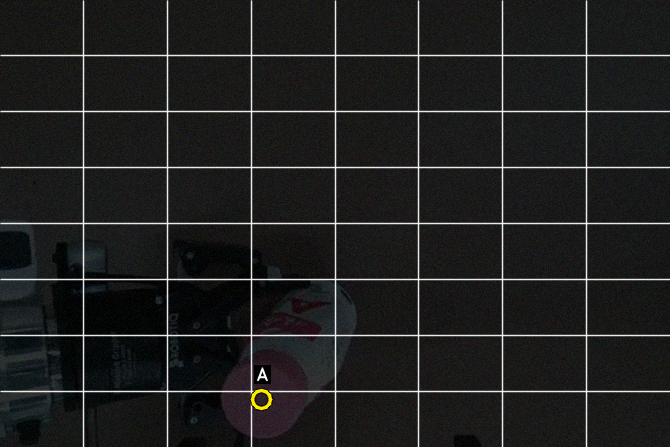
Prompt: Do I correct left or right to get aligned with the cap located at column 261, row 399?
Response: left

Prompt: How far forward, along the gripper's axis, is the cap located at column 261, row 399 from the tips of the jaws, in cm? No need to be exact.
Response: 5

